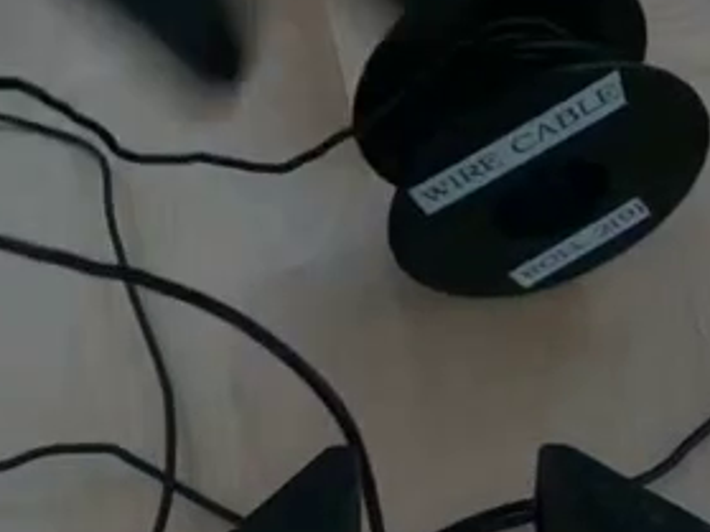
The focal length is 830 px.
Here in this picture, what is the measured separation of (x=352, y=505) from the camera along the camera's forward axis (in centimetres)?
8.7

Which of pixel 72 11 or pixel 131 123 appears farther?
pixel 72 11

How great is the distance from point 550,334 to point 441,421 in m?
0.033

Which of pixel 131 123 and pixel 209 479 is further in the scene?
pixel 131 123

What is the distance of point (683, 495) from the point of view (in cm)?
16.7

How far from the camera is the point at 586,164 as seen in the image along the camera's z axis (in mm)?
162

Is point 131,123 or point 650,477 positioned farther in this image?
point 131,123

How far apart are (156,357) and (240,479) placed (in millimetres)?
41

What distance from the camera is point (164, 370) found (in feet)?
0.678

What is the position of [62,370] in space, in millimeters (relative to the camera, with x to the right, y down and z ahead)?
(-75, 27, 213)

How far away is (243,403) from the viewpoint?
7.80 inches

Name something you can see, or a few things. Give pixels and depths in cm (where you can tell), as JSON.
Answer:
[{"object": "thin black wire", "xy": [115, 266]}, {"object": "small black spool", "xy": [538, 120], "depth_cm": 15.4}]

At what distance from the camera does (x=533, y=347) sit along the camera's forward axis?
0.192m

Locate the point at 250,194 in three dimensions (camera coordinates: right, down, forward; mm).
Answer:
(-29, -19, 233)

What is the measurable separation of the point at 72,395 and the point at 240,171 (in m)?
0.077

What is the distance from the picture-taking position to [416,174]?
157 millimetres

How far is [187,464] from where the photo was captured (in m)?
0.192

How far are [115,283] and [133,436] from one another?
0.151 ft
